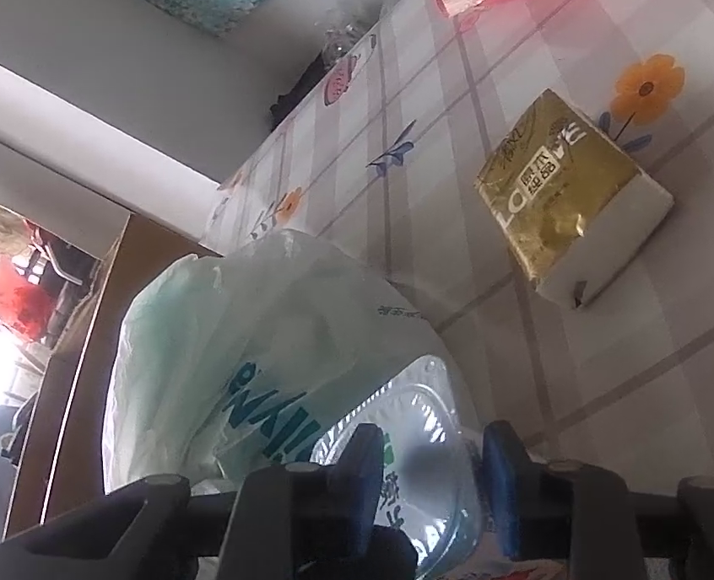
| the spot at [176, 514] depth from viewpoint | 8 cm |
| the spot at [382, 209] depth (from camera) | 37 cm |
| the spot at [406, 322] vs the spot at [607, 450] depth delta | 9 cm |
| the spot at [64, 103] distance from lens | 156 cm |
